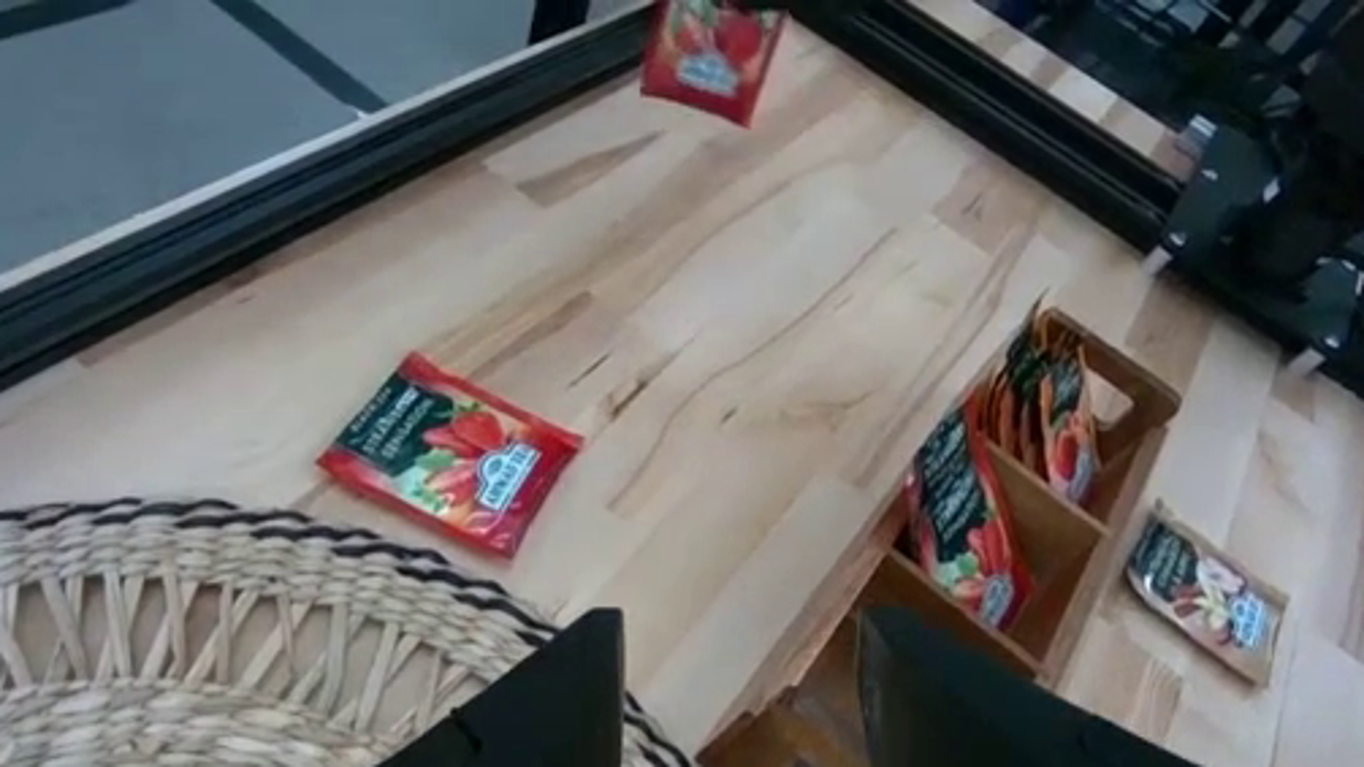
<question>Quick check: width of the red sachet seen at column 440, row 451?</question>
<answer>7.4cm</answer>
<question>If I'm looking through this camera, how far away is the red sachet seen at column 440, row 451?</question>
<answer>32.0cm</answer>
